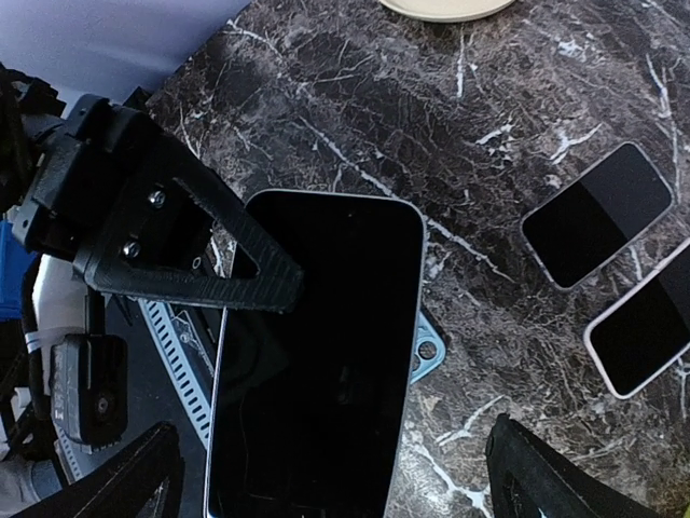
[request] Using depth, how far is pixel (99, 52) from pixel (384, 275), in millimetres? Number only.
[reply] 603
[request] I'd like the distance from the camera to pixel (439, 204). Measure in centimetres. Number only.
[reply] 32.2
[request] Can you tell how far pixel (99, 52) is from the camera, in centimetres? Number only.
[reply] 44.3
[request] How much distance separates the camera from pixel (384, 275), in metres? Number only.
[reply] 0.132
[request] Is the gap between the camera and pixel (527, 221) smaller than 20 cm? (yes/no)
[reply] no
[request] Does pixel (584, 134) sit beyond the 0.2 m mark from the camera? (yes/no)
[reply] yes
